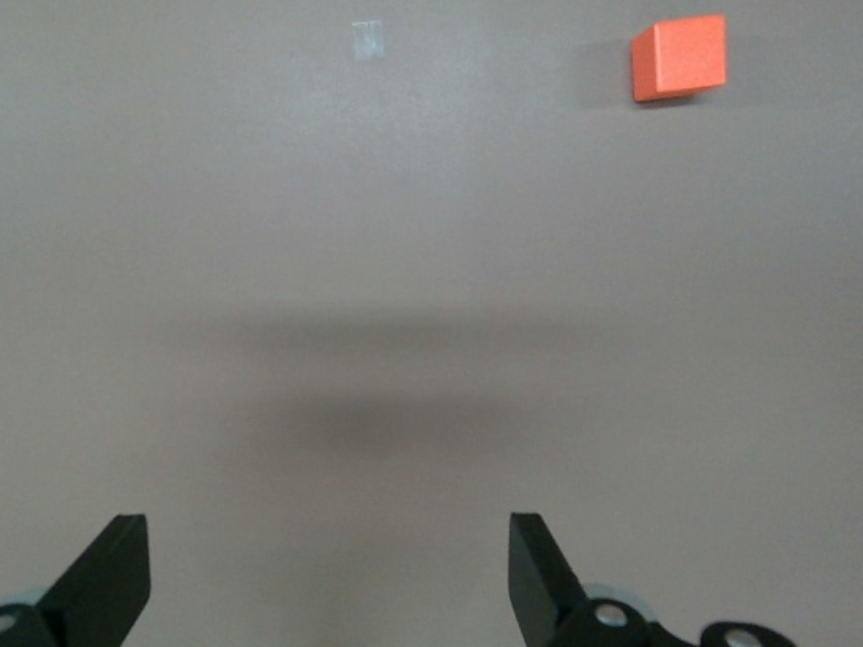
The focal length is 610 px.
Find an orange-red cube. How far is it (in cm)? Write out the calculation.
Pixel: (677, 57)
Endpoints: (674, 21), (684, 94)
Apparent span = √((684 − 674)² + (94 − 21)²) = 74 px
Actual span ≈ 5.3 cm
Distance = focal length × actual span ÷ apparent span = 610 × 5.3 ÷ 74 = 43.7 cm
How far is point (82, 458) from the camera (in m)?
0.57
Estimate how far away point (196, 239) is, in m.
0.53
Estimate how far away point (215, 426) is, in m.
0.56
